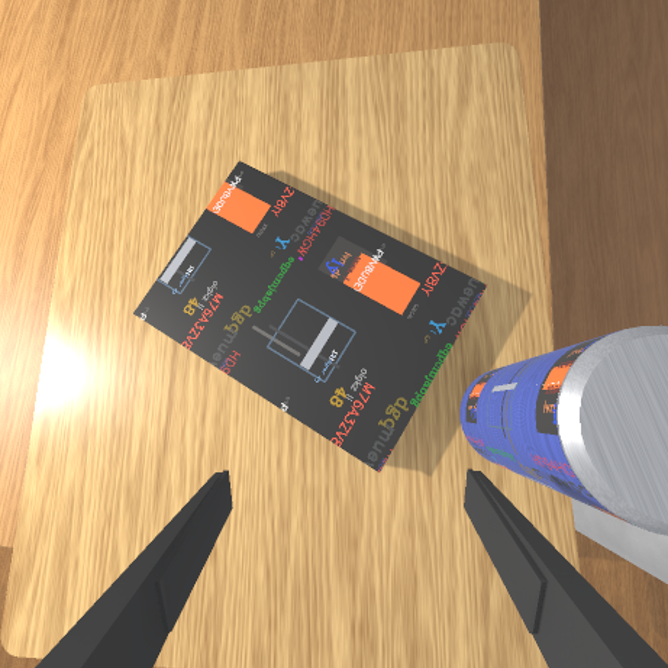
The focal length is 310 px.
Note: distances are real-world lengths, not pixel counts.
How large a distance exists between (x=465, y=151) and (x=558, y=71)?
96.6 cm

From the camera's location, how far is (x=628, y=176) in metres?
0.597

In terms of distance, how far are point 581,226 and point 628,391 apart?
821 mm

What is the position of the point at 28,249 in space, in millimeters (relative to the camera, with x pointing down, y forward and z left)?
(-70, 286, 268)

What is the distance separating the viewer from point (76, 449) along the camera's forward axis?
9.33 inches

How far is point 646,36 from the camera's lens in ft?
1.935

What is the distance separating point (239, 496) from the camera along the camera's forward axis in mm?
215

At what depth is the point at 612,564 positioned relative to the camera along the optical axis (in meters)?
0.751

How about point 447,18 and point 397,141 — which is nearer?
point 397,141

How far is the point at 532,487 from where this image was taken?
0.643 feet

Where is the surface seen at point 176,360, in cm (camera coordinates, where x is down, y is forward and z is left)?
(2.3, 24.6, 12.4)

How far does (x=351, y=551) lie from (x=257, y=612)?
2.95 inches

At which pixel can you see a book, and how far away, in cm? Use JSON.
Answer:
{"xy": [312, 310], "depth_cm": 22.4}

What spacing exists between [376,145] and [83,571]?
39.5 centimetres

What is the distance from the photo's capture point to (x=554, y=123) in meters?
0.881

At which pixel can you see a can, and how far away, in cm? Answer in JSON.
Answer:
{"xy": [625, 428], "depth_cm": 9.3}

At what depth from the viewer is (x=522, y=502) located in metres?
0.194
